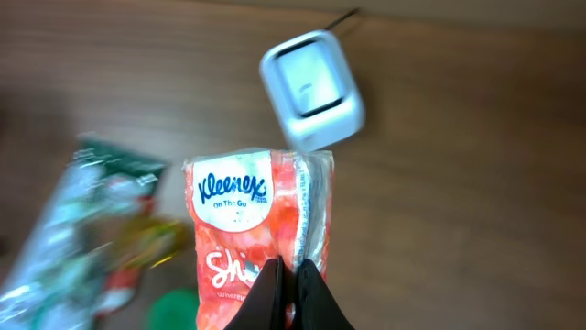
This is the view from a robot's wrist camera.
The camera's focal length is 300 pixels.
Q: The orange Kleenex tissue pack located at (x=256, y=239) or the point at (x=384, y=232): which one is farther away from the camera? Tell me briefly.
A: The more distant is the point at (x=384, y=232).
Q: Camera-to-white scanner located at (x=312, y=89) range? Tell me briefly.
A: It's about 35.1 centimetres away.
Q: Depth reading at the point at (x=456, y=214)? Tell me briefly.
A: The point at (x=456, y=214) sits about 36.6 centimetres away.
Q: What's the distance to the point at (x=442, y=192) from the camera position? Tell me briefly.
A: Looks like 37.4 centimetres.
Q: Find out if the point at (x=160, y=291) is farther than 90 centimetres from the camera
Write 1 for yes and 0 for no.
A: 0
